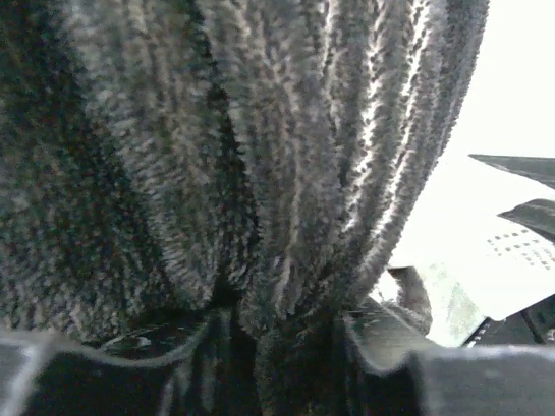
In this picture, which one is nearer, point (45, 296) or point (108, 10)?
point (108, 10)

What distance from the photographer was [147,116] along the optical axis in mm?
83

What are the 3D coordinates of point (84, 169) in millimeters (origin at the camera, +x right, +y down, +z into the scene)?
(-42, -8, 98)

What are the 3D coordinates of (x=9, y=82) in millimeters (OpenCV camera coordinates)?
(-54, -25, 93)

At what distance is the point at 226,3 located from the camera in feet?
0.230

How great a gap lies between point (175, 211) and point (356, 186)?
0.124ft

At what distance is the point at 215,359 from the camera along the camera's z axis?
8.4 cm

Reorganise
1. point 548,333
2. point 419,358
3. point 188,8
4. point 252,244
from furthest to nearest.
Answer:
point 548,333
point 252,244
point 188,8
point 419,358

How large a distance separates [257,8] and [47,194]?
0.063m

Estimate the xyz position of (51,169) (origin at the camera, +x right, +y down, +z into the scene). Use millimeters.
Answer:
(-49, -8, 99)

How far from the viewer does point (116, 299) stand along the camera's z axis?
10.9 centimetres

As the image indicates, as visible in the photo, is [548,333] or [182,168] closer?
[182,168]

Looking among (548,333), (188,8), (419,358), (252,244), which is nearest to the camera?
(419,358)

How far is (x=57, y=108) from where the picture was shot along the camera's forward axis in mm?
93

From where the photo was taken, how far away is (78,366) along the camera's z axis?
41 millimetres

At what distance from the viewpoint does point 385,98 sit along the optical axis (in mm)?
86

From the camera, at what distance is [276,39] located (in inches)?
2.92

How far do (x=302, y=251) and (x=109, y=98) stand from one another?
47 millimetres

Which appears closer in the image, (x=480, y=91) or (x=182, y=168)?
(x=182, y=168)

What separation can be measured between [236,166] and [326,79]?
2.4cm

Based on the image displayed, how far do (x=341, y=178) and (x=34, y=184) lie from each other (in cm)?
6.8

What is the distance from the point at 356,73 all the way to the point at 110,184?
0.187ft

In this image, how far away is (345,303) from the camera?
98 millimetres
